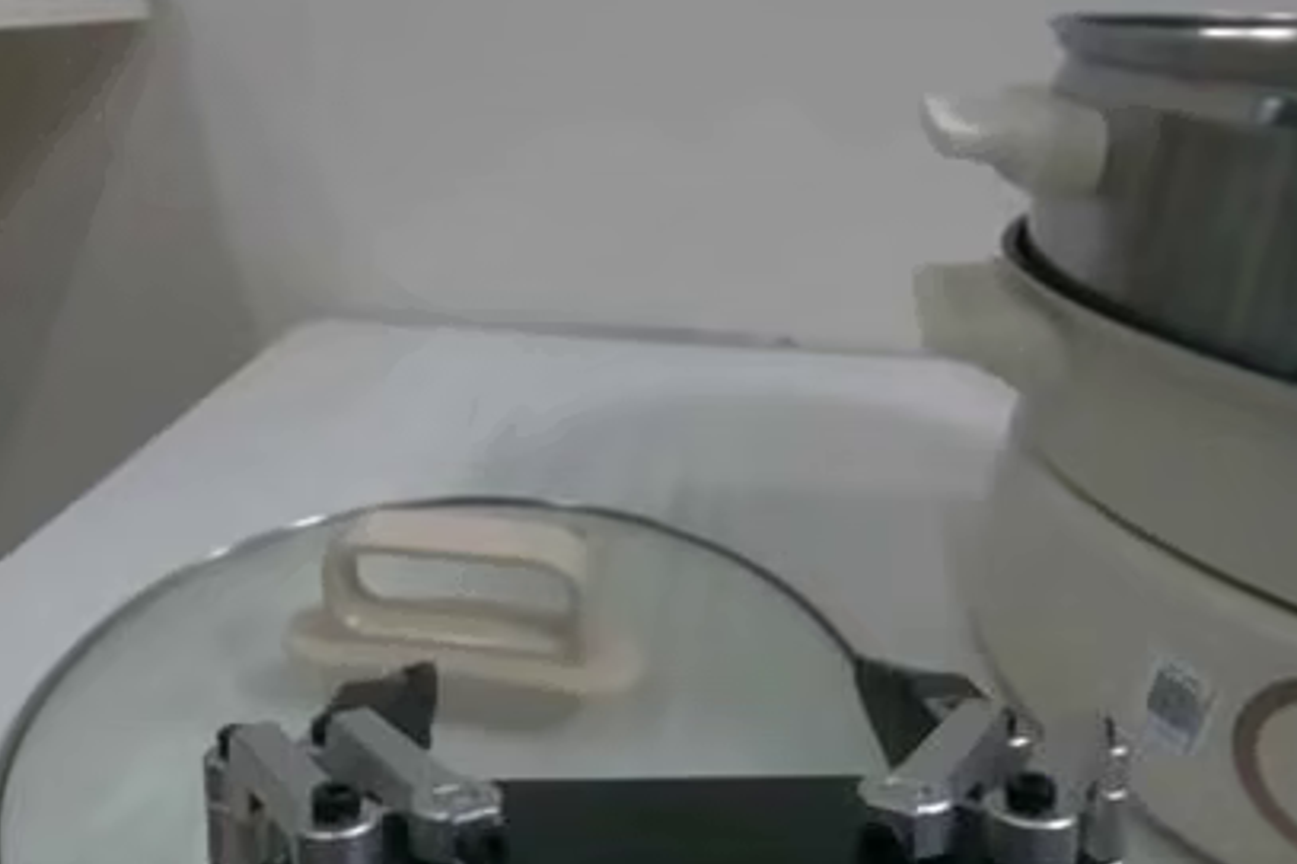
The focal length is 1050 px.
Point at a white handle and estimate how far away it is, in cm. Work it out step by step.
Pixel: (1014, 129)
Endpoints: (932, 140), (1107, 140)
Span in the image = 1107 − 932 = 175 px
Actual span ≈ 4.6 cm
Depth = focal length × actual span ÷ span in the image = 1050 × 4.6 ÷ 175 = 27.6 cm
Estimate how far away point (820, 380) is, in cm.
63.8
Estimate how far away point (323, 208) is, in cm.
70.7
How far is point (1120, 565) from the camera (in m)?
0.294
